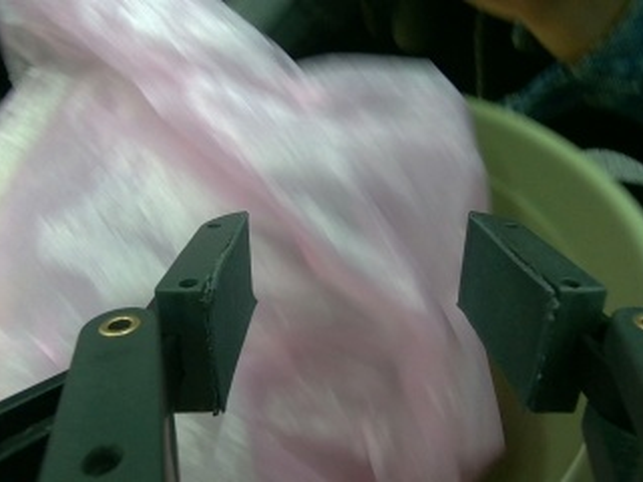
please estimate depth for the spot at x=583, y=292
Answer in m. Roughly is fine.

0.07 m

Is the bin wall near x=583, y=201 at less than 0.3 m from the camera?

yes

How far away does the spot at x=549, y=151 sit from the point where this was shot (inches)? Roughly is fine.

7 in

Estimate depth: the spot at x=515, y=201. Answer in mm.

195 mm

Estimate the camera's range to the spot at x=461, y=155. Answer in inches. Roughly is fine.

7 in

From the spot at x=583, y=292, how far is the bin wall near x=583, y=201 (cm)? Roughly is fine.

11 cm

